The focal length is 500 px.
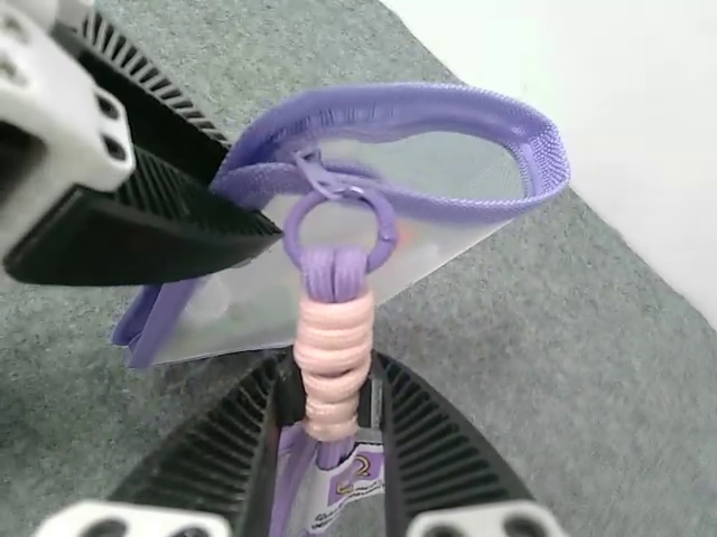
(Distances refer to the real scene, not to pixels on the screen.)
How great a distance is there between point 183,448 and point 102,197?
47mm

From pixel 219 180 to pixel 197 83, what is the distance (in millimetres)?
300

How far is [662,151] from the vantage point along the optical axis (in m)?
0.439

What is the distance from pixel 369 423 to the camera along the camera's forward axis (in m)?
0.118

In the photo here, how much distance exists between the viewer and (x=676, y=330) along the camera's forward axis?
450mm

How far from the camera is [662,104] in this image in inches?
16.56

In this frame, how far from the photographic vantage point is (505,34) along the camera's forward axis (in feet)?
1.556

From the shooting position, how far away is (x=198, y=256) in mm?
127

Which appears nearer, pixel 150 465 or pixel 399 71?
pixel 150 465

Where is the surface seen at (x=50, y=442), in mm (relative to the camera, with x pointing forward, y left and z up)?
(263, 166, -90)

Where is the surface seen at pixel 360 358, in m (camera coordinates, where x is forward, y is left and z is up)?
(0.112, 0.002, -0.020)

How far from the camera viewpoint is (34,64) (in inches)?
3.02

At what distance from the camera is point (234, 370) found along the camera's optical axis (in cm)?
31.0

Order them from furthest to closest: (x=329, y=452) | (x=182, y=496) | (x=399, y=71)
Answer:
(x=399, y=71) → (x=329, y=452) → (x=182, y=496)

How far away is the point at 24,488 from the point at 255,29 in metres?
0.388

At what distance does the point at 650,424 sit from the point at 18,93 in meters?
0.443

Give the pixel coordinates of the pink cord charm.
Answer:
(331, 341)

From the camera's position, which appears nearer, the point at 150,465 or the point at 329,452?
the point at 150,465
